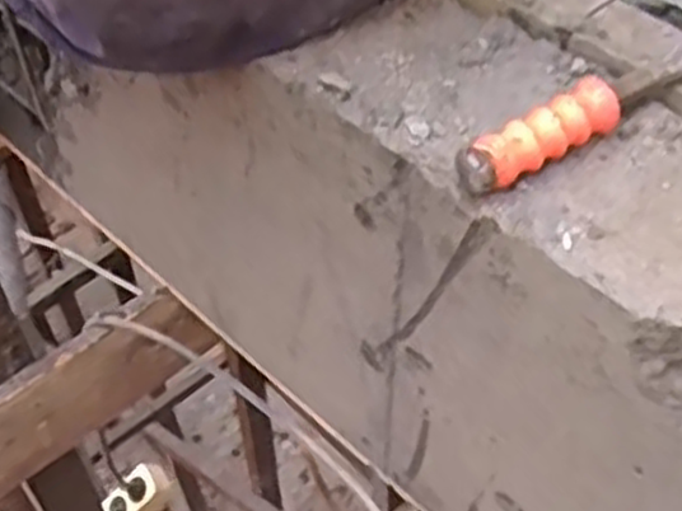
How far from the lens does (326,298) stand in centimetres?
75.9

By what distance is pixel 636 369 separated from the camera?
0.526m

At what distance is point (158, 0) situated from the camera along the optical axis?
560mm

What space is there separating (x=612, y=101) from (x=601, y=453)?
22.0cm

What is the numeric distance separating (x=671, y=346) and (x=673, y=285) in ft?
0.113

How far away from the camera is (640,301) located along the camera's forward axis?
511mm

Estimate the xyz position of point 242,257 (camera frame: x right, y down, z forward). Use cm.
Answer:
(-9.0, 0.2, 84.5)

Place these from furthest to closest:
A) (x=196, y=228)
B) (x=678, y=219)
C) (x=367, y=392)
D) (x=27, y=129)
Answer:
(x=27, y=129), (x=196, y=228), (x=367, y=392), (x=678, y=219)

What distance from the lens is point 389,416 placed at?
795 mm

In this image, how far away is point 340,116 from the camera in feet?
1.986

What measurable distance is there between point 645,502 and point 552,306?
0.147 m

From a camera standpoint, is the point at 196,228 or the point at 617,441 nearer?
the point at 617,441

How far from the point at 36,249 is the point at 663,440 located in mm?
2178

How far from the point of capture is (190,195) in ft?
2.807

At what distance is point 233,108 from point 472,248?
0.228 m

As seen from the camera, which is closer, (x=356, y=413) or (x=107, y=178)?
(x=356, y=413)

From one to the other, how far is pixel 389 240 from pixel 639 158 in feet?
0.549

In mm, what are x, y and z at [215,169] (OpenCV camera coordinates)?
(-106, -73, 789)

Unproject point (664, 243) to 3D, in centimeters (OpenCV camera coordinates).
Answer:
(18.4, -0.7, 54.3)

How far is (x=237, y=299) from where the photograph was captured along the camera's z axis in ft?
2.939

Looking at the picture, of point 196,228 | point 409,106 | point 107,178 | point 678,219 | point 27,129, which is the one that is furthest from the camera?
point 27,129

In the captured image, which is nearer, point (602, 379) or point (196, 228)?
point (602, 379)

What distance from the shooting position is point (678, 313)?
0.506 meters
